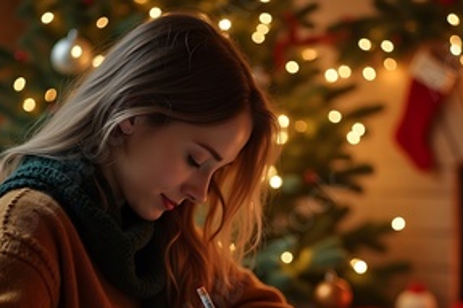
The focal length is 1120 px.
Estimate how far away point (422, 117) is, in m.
3.680
